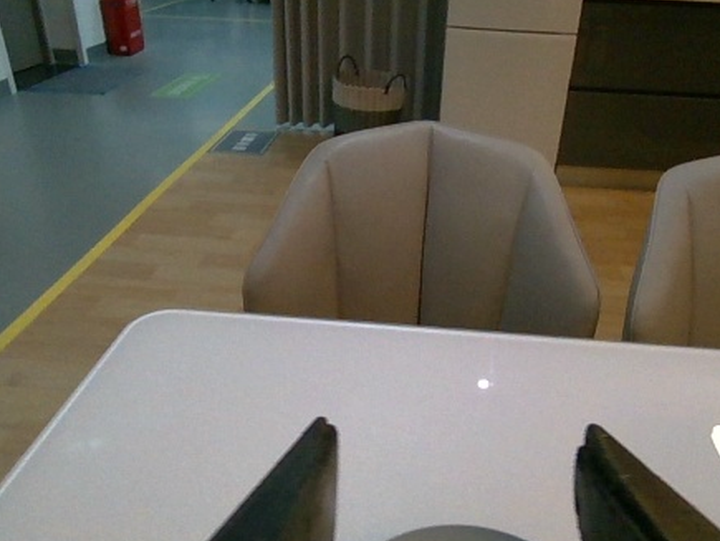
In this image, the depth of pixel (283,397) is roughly 27 inches.
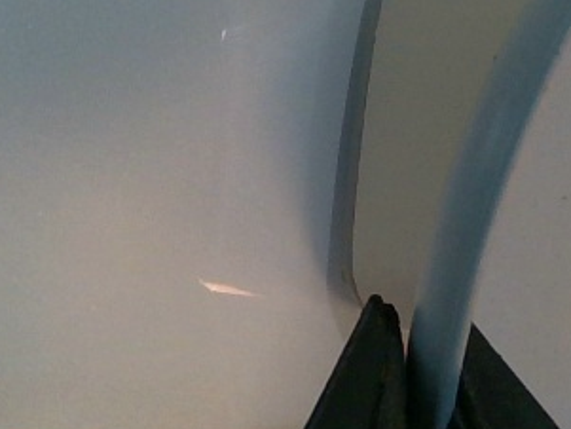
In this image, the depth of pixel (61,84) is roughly 14 inches.
